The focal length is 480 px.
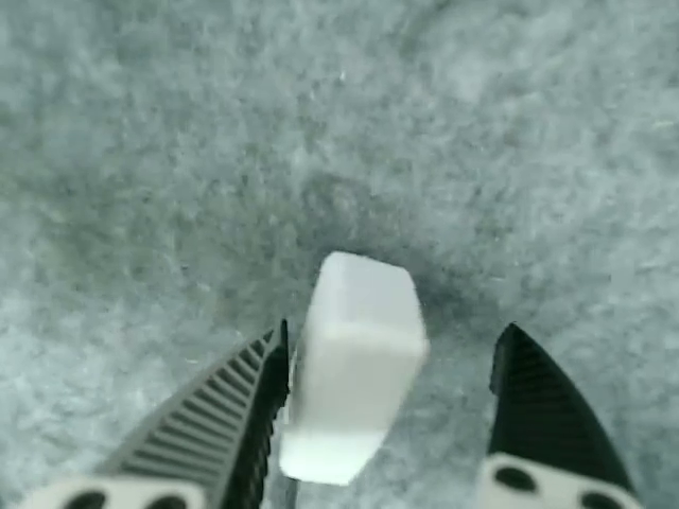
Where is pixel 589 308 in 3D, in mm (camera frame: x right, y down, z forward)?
(66, 13, 125)

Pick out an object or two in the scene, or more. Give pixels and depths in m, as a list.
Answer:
- white block [355, 362]: 0.100 m

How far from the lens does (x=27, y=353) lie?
0.136m

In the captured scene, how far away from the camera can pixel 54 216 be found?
11.8 cm

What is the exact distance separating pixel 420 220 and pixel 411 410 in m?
0.060

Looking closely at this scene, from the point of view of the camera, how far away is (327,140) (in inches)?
4.26

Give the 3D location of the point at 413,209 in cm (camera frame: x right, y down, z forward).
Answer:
(1.8, -1.1, 11.5)

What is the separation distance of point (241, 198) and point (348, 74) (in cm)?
3.8

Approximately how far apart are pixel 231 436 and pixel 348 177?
0.199 feet

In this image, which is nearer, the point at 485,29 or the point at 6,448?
the point at 485,29

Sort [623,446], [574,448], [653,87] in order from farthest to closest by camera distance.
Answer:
[623,446]
[653,87]
[574,448]

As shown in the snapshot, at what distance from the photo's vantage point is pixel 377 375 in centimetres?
10.2

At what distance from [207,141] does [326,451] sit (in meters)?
0.079

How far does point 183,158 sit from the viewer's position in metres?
0.111

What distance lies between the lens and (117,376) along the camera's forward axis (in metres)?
0.139

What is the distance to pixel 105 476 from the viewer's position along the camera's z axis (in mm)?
76

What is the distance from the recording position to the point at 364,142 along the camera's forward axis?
10.8 cm

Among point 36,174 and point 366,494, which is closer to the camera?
point 36,174
